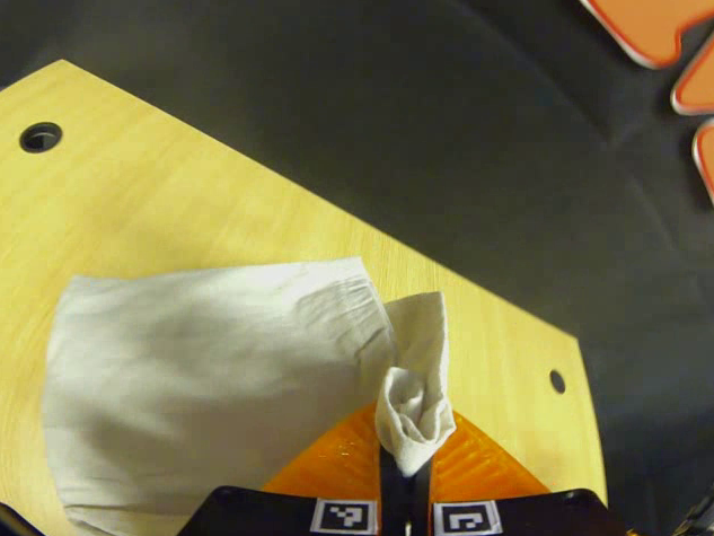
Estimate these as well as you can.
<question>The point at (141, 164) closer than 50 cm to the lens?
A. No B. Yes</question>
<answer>B</answer>
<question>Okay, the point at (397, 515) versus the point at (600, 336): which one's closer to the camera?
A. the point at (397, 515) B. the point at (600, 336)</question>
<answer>A</answer>
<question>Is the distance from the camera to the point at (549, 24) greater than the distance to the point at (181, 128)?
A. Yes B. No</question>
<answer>B</answer>
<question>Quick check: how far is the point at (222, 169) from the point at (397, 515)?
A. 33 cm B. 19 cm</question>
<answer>A</answer>
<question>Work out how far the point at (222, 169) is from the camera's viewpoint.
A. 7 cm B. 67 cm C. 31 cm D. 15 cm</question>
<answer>C</answer>
